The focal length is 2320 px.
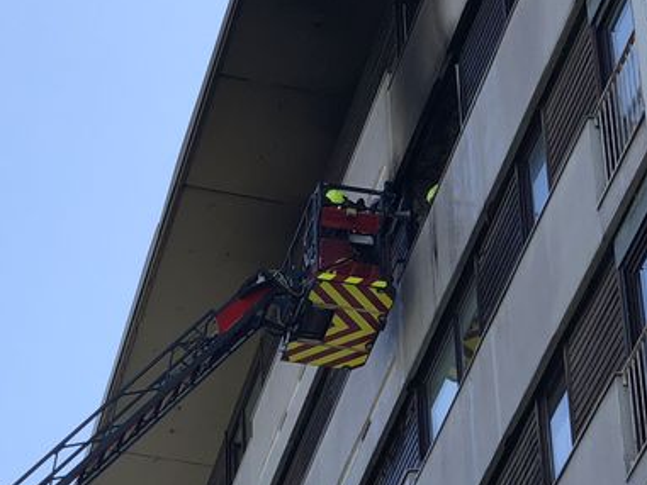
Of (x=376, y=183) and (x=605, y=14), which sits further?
(x=376, y=183)

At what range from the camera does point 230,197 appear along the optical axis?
1347 inches

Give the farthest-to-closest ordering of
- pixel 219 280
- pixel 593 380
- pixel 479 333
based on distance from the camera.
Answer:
pixel 219 280 > pixel 479 333 > pixel 593 380

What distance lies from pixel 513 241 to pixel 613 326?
135 inches

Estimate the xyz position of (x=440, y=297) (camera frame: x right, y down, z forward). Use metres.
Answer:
(1.29, 0.61, 25.66)

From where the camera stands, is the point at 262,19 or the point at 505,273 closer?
the point at 505,273

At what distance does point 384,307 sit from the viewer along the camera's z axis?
28225mm

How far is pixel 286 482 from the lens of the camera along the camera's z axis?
32312 millimetres

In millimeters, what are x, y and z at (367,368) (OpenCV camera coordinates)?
(540, 1549, 28462)

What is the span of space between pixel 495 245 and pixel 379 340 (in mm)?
4512

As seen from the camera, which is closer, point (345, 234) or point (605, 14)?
point (605, 14)

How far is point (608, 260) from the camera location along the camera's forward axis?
2053 cm

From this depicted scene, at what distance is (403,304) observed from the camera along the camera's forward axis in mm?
27699

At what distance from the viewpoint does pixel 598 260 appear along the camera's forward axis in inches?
811

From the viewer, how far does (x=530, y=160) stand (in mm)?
23603

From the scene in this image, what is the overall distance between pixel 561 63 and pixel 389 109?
650 centimetres

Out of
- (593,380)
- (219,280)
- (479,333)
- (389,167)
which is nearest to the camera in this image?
(593,380)

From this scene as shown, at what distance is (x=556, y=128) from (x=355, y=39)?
10.2 metres

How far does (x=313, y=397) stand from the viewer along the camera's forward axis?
3126cm

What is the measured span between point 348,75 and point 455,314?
8.39 m

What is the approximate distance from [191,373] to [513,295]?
11.4 metres

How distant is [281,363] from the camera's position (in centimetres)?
3367

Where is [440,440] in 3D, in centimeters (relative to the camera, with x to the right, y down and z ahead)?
(122, 207, 2431)
